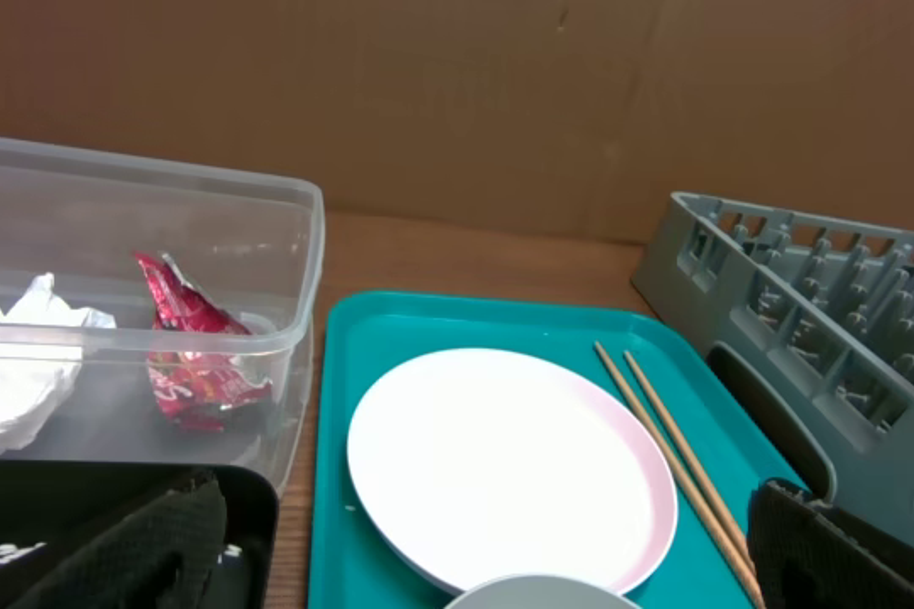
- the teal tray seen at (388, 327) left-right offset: Left by 77 mm.
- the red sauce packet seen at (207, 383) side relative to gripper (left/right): Left.
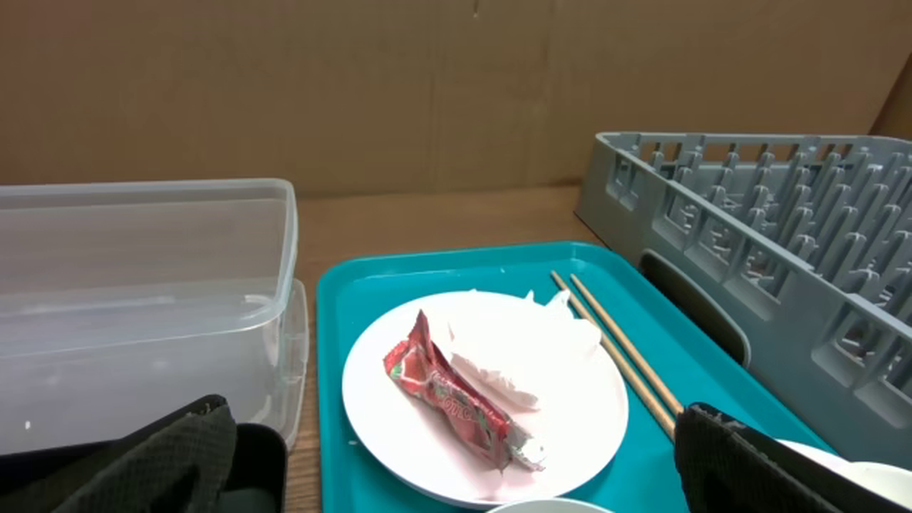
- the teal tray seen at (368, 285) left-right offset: Left by 82 mm.
